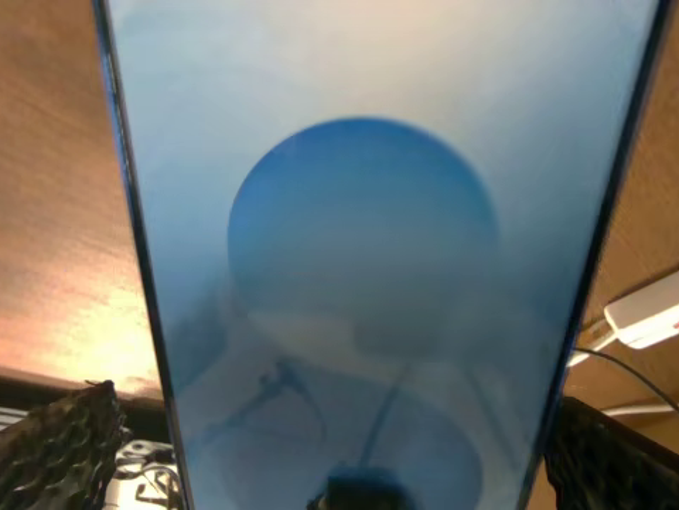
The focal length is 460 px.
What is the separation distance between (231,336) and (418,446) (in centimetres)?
4.4

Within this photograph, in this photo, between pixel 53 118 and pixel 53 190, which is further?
pixel 53 190

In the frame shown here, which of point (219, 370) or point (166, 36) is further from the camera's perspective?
point (219, 370)

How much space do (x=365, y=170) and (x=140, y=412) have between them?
0.416 metres

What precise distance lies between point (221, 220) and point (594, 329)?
41.8cm

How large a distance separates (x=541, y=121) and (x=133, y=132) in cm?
5.9

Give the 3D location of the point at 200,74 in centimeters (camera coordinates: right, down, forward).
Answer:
(-1.9, -2.5, 6.3)

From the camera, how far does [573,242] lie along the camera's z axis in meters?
0.072

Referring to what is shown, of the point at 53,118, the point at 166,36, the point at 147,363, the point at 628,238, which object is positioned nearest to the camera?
the point at 166,36

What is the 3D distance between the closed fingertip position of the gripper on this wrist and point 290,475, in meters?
0.017

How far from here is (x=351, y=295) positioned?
0.078m

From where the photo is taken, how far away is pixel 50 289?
0.274 meters

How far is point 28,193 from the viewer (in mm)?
220

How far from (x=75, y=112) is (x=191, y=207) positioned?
15.8 cm

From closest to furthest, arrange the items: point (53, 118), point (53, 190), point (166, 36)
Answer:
1. point (166, 36)
2. point (53, 118)
3. point (53, 190)

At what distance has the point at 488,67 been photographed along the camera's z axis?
61 millimetres

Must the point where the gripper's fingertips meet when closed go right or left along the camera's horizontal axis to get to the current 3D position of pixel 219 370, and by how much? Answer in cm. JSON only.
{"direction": "left", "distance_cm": 2.2}

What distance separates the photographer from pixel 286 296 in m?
0.079

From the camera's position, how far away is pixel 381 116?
6.5 cm

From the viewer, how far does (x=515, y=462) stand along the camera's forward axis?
94 millimetres

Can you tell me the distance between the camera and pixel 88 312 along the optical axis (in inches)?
11.65

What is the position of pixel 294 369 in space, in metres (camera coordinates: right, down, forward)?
(-0.008, 0.021, 0.086)

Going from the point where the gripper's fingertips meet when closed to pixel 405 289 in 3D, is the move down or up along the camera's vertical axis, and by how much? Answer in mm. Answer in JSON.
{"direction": "up", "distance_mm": 28}

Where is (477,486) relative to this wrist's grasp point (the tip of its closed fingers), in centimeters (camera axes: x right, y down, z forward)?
(3.1, 1.6, 0.3)

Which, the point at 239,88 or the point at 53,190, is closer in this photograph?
the point at 239,88

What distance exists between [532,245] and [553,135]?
1.7cm

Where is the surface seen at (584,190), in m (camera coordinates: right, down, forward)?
(0.037, -0.010, 0.068)
